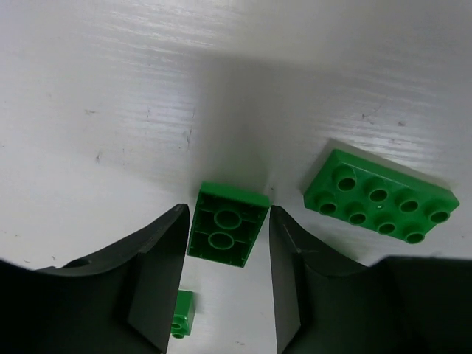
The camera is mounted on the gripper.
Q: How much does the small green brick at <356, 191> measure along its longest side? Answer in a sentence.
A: End to end, the small green brick at <356, 191> spans about 6.2 cm.
